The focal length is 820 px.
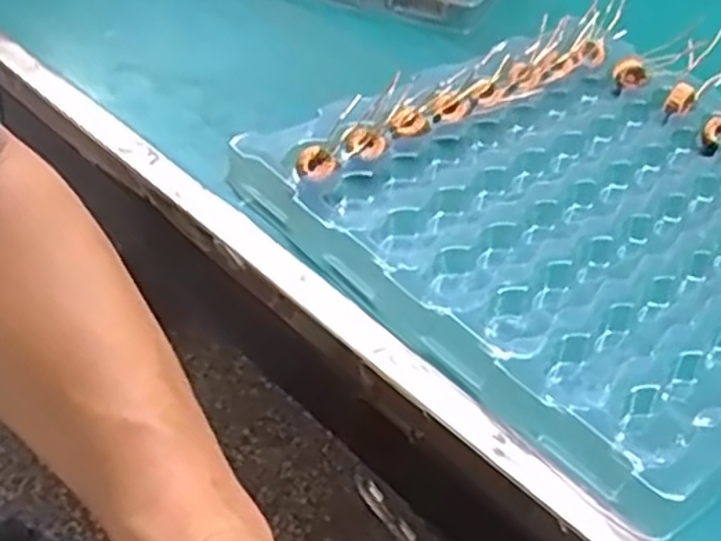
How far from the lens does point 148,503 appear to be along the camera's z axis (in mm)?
287

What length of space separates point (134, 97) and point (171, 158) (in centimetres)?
7.8

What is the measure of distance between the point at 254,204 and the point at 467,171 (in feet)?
0.376

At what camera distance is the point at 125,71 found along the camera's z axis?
538 millimetres

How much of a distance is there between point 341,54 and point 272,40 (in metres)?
0.052

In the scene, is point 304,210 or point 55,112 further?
point 55,112

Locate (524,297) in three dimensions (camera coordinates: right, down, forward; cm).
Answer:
(7.5, 1.2, 37.1)

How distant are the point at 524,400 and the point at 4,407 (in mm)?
214

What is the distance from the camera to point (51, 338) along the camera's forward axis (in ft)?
1.097

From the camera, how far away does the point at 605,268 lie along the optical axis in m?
0.403

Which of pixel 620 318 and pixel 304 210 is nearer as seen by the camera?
pixel 620 318

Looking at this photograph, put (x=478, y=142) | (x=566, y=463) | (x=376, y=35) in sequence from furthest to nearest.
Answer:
1. (x=376, y=35)
2. (x=478, y=142)
3. (x=566, y=463)

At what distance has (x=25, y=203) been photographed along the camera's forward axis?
36.2 cm

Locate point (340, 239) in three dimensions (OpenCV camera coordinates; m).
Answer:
(-0.009, -0.015, 0.403)

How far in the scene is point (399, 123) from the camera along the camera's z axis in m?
0.467

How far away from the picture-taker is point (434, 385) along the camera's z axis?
34.5 cm

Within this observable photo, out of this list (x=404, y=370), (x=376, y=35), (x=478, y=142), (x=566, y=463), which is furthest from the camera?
(x=376, y=35)

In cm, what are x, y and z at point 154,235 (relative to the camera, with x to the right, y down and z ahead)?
(-11.2, -1.9, 46.3)

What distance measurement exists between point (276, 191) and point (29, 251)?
12.5cm

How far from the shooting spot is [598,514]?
11.60 inches

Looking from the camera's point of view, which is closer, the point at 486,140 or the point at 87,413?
the point at 87,413

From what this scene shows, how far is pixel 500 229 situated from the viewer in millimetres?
401

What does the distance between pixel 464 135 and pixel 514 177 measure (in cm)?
4.4
